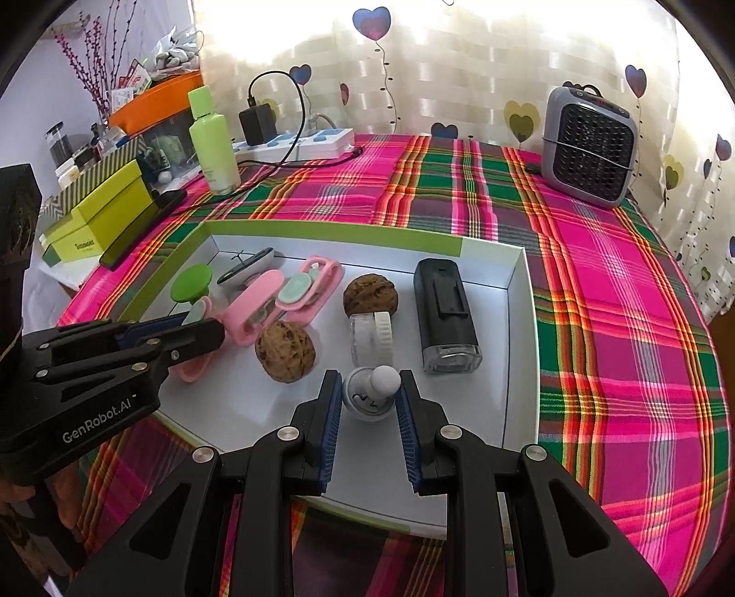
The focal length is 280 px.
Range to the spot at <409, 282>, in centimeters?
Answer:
17.6 centimeters.
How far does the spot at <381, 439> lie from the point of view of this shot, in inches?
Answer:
4.7 inches.
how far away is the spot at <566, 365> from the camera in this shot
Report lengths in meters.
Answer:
0.128 meters.
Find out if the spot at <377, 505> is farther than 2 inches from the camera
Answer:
Yes.
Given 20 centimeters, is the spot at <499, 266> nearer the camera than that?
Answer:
Yes.
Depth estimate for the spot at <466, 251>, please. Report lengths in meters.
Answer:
0.155 meters.
